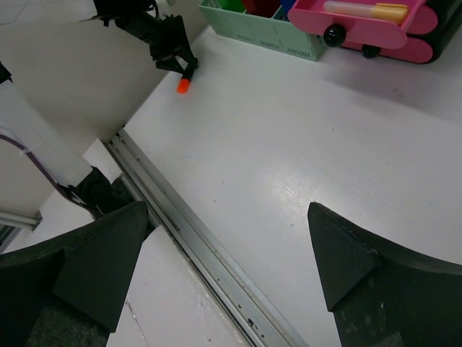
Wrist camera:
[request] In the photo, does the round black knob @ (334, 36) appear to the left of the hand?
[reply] No.
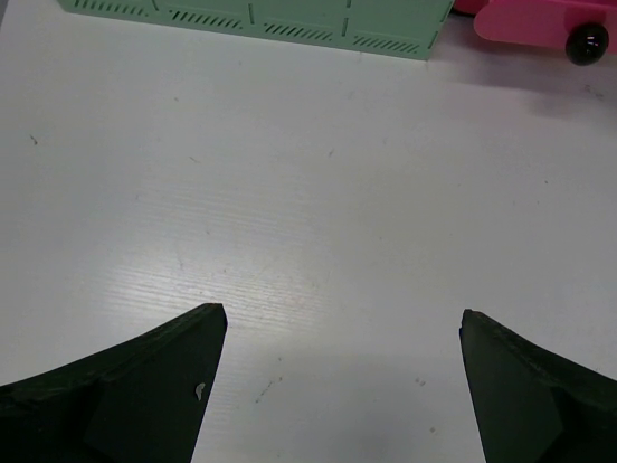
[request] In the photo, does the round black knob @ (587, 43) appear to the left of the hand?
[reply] No.
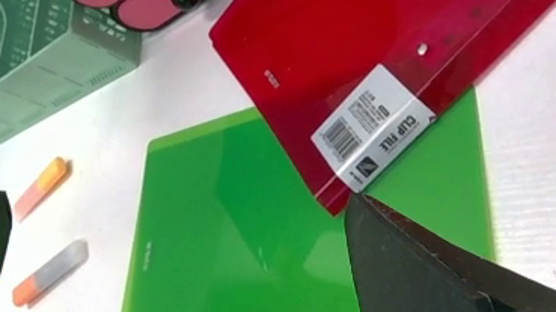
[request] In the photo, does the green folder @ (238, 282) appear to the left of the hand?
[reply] No.
